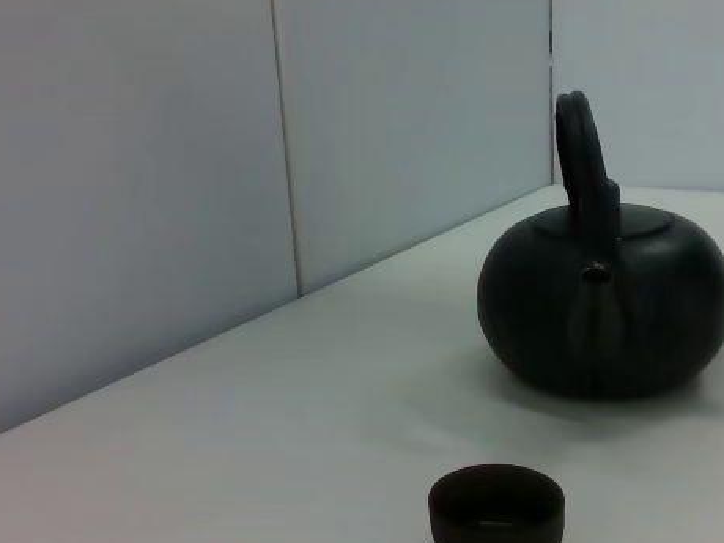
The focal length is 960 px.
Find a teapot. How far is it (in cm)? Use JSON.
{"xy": [606, 298], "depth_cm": 41.9}
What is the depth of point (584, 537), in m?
0.383
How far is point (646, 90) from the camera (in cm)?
92.4
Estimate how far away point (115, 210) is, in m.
0.570
